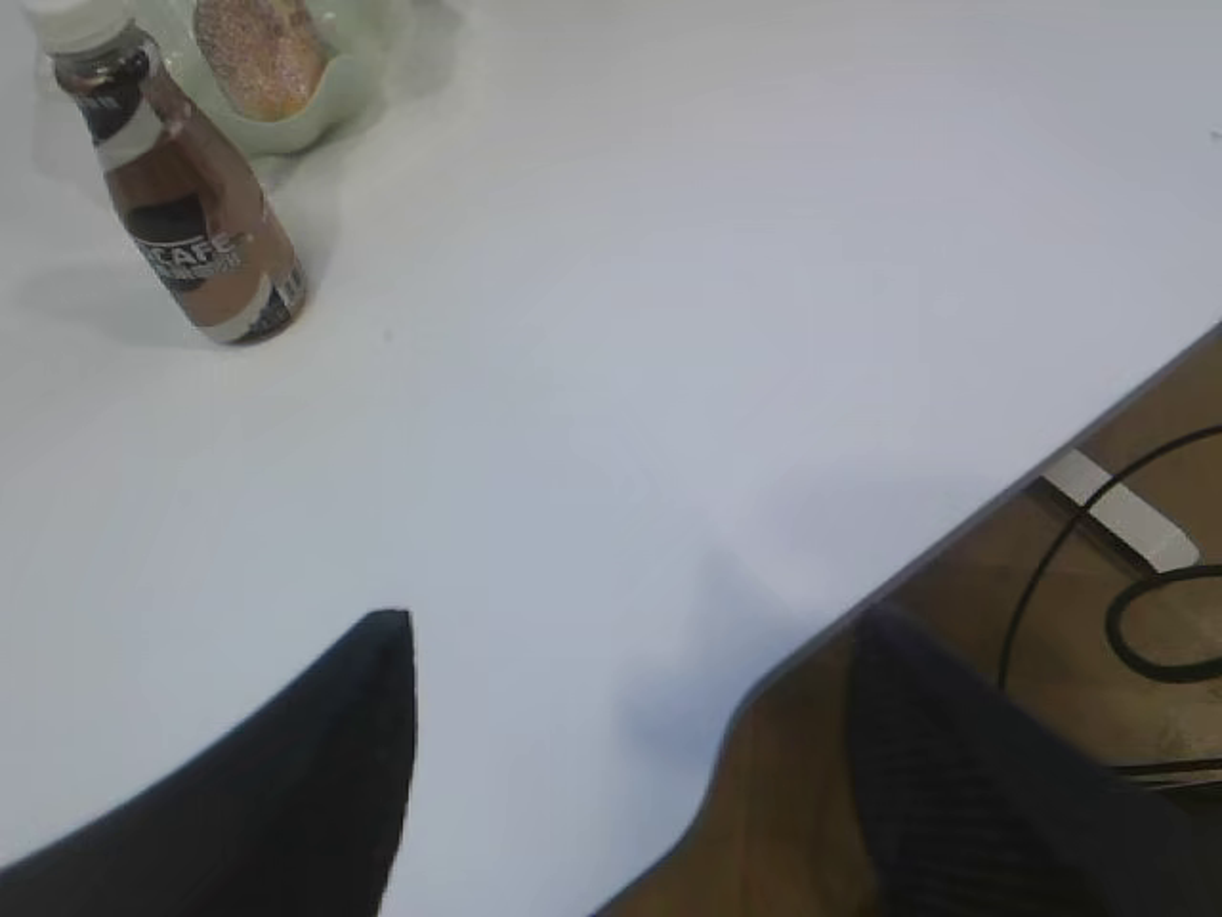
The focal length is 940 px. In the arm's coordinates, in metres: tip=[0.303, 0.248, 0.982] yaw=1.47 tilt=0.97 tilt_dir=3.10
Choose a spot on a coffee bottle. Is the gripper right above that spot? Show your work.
Coffee bottle: at (188, 199)
Where the gripper would land: below the picture
Offset right in the picture ≈ -0.188 m
Offset up in the picture ≈ 0.249 m
Picture right, in the arm's axes = (cos(yaw), sin(yaw)) = (cos(1.47), sin(1.47)) = (0.101, 0.995)
Picture up, in the arm's axes = (-sin(yaw), cos(yaw)) = (-0.995, 0.101)
Move = offset right × picture right + offset up × picture up = -0.188 × (0.101, 0.995) + 0.249 × (-0.995, 0.101) = (-0.267, -0.162) m
Target = tip + move = (0.303, 0.248) + (-0.267, -0.162) = (0.036, 0.086) m
Distance to move = √((-0.267)² + (-0.162)²) = 0.312 m
Lined up (within 0.02 m)? 0.312 ≥ 0.02, so no
